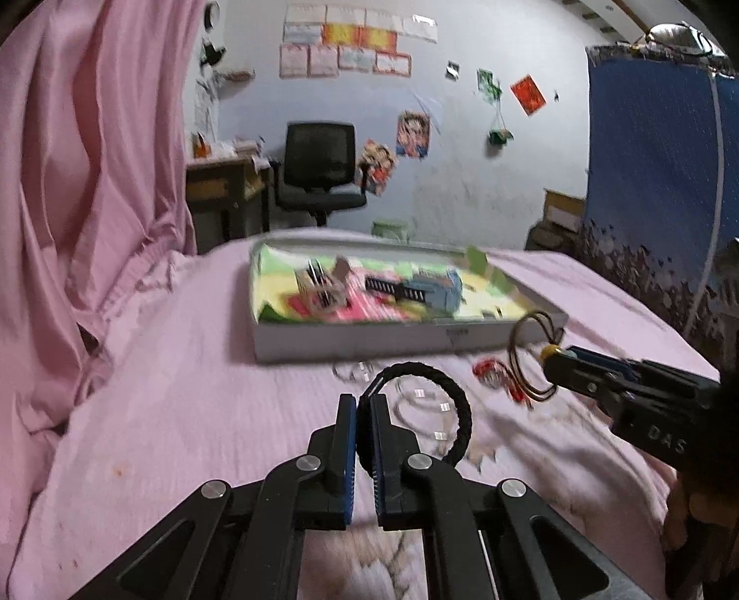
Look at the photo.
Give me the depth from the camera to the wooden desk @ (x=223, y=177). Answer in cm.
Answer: The distance from the camera to the wooden desk @ (x=223, y=177) is 87.1 cm.
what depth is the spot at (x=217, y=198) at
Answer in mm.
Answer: Looking through the camera, the spot at (x=217, y=198) is about 896 mm away.
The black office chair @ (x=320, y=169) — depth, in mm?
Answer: Looking through the camera, the black office chair @ (x=320, y=169) is about 1783 mm away.
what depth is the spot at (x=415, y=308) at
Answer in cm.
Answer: From the viewpoint of this photo, the spot at (x=415, y=308) is 32.6 cm away.
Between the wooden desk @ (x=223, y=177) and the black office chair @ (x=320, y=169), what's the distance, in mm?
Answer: The Euclidean distance from the wooden desk @ (x=223, y=177) to the black office chair @ (x=320, y=169) measures 1016 mm.
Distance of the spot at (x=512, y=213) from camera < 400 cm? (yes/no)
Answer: Yes
